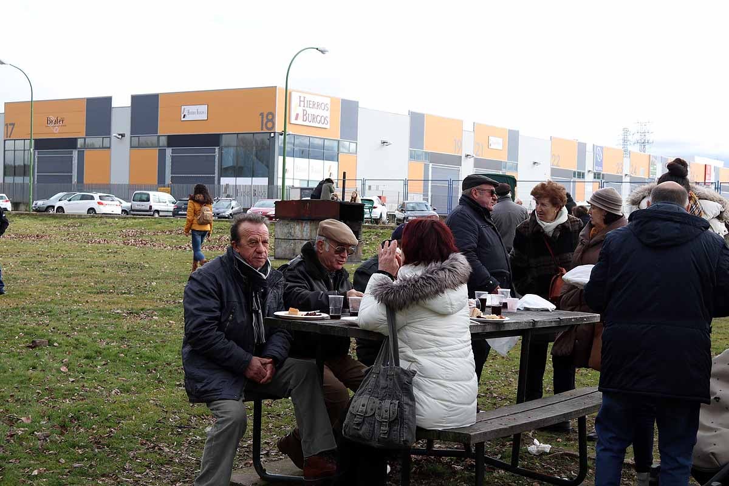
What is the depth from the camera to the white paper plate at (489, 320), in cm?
480.9
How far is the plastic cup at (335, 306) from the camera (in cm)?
480.1
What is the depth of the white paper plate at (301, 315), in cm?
464.5
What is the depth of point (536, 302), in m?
5.723
